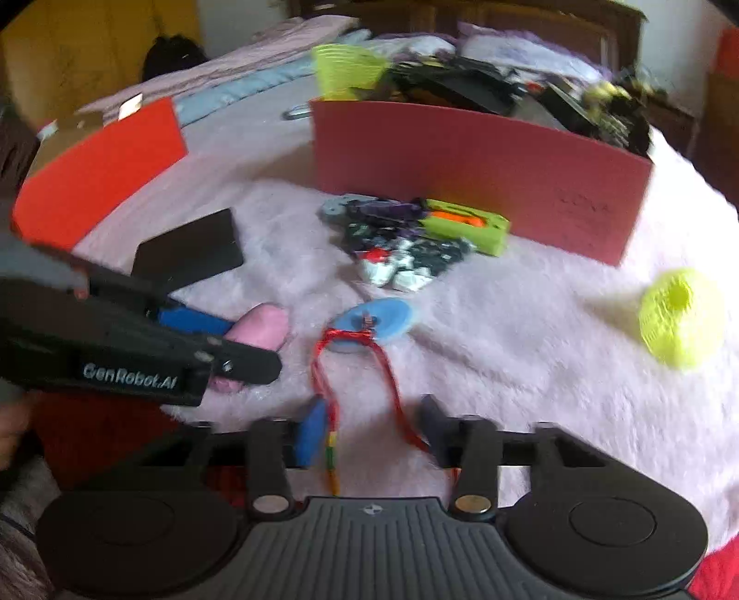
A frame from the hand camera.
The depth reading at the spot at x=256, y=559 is 0.041 meters.
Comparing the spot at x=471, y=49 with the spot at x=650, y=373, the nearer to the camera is the spot at x=650, y=373.
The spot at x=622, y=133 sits 0.168 meters from the camera.
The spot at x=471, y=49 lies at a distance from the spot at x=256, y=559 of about 1.795 meters.
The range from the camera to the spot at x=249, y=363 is 0.151 meters.
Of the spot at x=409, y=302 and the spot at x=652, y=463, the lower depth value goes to the spot at x=652, y=463.
